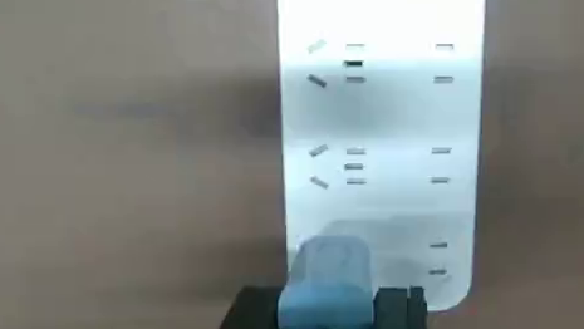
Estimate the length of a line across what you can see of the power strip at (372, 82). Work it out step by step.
Actual span ~ 8.0 cm
Edges: (280, 82), (480, 82)
Span in pixels = 480 - 280 = 200 px
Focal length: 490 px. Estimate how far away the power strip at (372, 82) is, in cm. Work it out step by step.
Distance from the camera = focal length * actual span / span in pixels = 490 * 8.0 / 200 = 19.6 cm
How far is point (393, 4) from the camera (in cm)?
18.7
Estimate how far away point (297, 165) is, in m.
0.200
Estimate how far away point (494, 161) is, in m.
0.222
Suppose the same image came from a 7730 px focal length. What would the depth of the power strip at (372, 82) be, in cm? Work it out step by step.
Distance from the camera = focal length * actual span / span in pixels = 7730 * 8.0 / 200 = 309.2 cm
